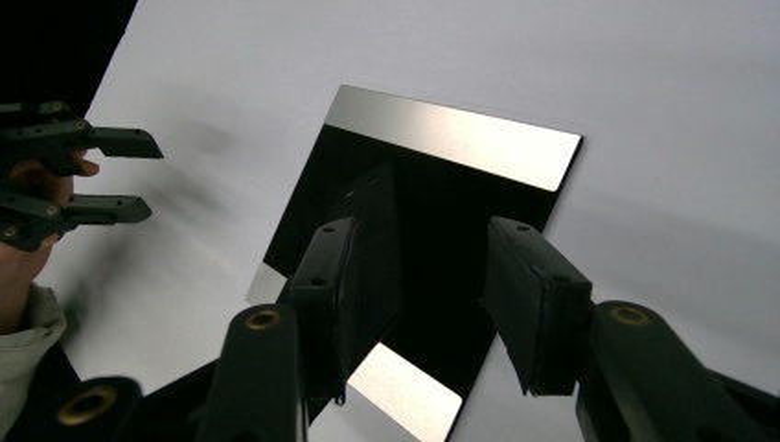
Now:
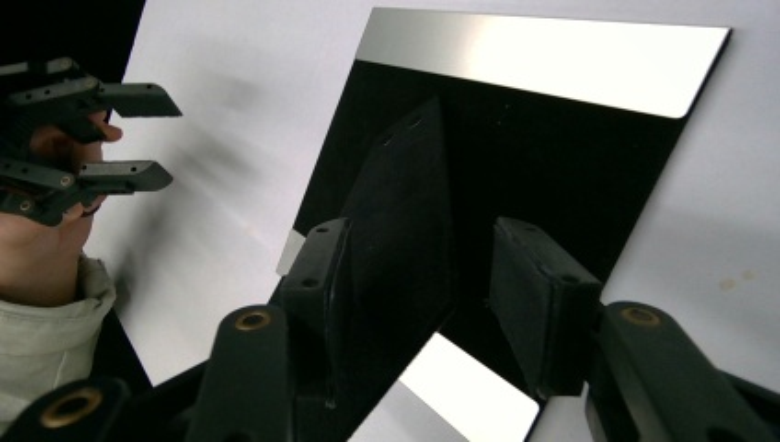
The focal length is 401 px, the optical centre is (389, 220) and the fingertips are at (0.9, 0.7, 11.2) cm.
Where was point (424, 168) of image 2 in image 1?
[379, 217]
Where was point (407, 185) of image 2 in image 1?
[367, 229]
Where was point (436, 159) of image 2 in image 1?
[389, 211]
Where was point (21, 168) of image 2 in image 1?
[8, 197]
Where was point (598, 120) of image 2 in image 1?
[504, 189]
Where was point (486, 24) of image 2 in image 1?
[427, 110]
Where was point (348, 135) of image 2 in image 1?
[316, 185]
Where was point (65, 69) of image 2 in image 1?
[57, 111]
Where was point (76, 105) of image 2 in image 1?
[63, 143]
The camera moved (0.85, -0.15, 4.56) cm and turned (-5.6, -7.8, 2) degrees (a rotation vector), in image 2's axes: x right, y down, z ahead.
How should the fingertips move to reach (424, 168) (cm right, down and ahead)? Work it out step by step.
Match in image 1: (379, 217)
Lens distortion: small
With the camera's turn undone = (379, 217) rotated by (5.6, 7.8, -2) degrees = (433, 177)
Disparity in x = 433 - 424 = 9 px, too small to triangulate
Depth ≈ 14.0 cm
Right of the camera = (x - centre x) × depth / focal length = (424 - 389) × 14.0 / 401 = 1.2 cm
Down from the camera = (y - centre y) × depth / focal length = (168 - 220) × 14.0 / 401 = -1.8 cm
Offset = (right, down, depth) - fingertips = (1.2, -1.8, 14.0) - (0.9, 0.7, 11.2) = (0.3, -2.5, 2.8) cm
Is that point where the fingertips would close? no
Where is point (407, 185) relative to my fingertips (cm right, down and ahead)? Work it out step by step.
Match in image 1: (367, 229)
Lens distortion: small
With the camera's turn undone = (367, 229) rotated by (5.6, 7.8, -2) degrees = (421, 189)
Disparity in x = 421 - 407 = 14 px
Pixels from centre = 421 - 389 = 32 px
Depth = (focal length × move right - pixels from centre × move ahead) / disparity = (401 × 0.85 - 32 × 4.56) / 14 = (340.85 - 145.92) / 14 = 194.93 / 14 = 13.9 cm
Right of the camera = (x - centre x) × depth / focal length = (407 - 389) × 13.9 / 401 = 0.6 cm
Down from the camera = (y - centre y) × depth / focal length = (185 - 220) × 13.9 / 401 = -1.2 cm
Offset = (right, down, depth) - fingertips = (0.6, -1.2, 13.9) - (0.9, 0.7, 11.2) = (-0.3, -1.9, 2.7) cm
Is that point where the fingertips would close? no
